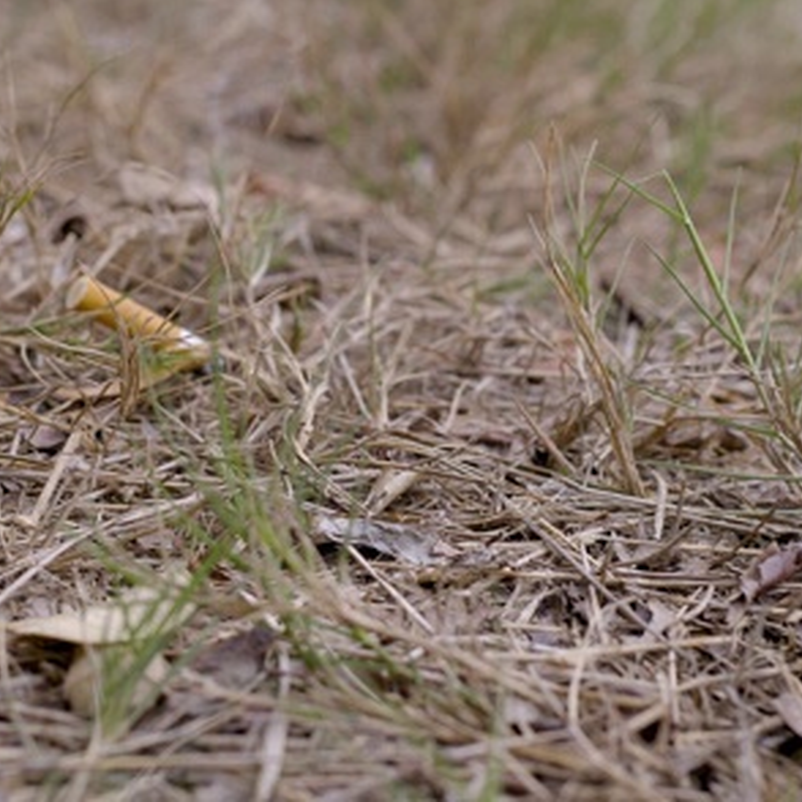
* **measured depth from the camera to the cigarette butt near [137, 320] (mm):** 377
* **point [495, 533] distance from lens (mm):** 350
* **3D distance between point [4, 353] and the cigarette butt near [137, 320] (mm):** 25
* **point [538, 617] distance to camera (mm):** 333
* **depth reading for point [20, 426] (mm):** 362
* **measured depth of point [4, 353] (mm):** 382
